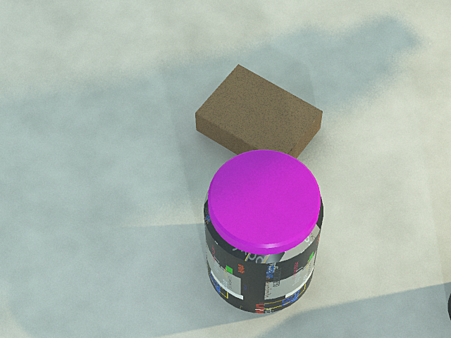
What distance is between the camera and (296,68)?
0.851 meters

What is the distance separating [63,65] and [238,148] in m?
0.200

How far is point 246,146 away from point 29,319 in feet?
0.774

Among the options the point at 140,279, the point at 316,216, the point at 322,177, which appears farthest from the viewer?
the point at 322,177

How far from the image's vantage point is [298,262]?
2.132 ft

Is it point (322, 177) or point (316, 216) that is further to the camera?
point (322, 177)

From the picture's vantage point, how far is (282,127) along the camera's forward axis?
2.560ft

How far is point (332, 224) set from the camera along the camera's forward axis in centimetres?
76.3

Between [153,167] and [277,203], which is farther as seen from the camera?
[153,167]

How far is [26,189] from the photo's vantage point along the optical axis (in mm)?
784

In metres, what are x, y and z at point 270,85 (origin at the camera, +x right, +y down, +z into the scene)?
(0.041, -0.076, 0.804)

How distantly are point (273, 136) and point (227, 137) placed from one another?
0.042 metres

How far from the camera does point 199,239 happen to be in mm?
757

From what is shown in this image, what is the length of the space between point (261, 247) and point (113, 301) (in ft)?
0.555

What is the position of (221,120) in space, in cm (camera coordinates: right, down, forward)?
(-0.3, -4.3, 78.4)

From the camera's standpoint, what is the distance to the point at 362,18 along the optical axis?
2.895ft

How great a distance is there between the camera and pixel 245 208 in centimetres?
63.4
